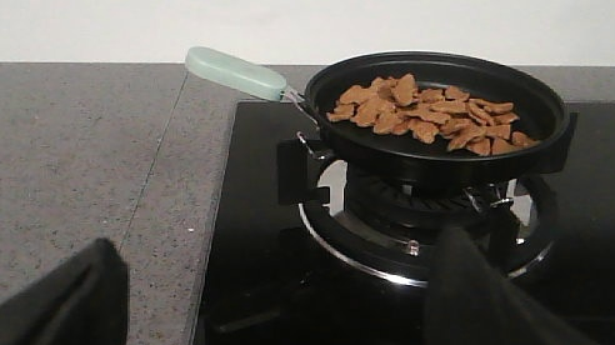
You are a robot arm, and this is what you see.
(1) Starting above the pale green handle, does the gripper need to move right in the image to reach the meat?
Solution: Yes
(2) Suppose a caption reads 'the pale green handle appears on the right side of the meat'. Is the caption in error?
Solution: Yes
